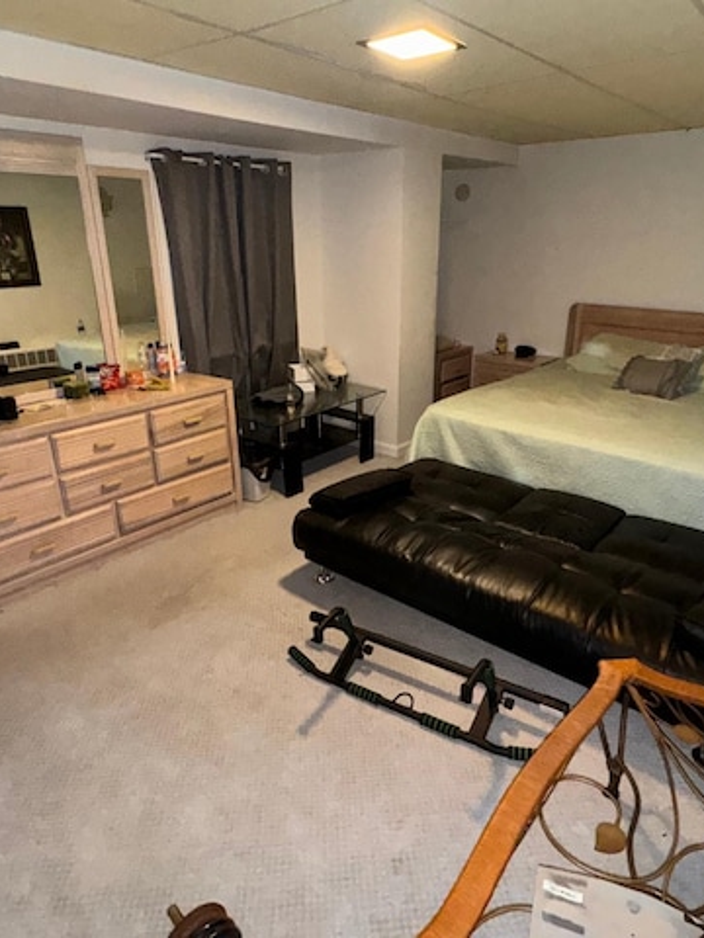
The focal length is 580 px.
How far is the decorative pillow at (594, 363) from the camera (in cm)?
398.5
